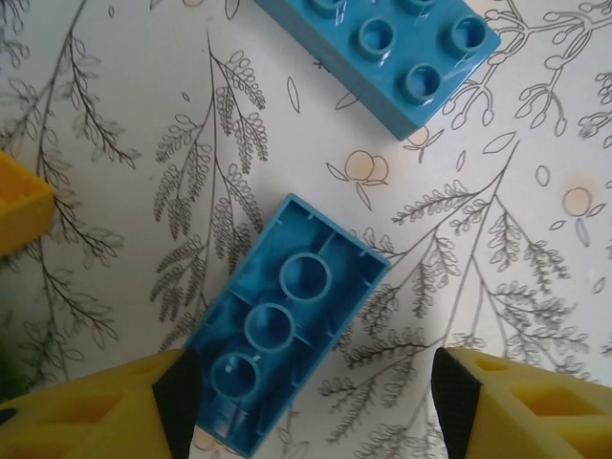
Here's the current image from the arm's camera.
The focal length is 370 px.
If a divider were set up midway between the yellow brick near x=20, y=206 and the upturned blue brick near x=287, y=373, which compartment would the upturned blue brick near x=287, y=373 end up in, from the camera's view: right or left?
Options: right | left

right

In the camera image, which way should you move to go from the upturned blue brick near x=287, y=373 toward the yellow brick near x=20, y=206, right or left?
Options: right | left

left

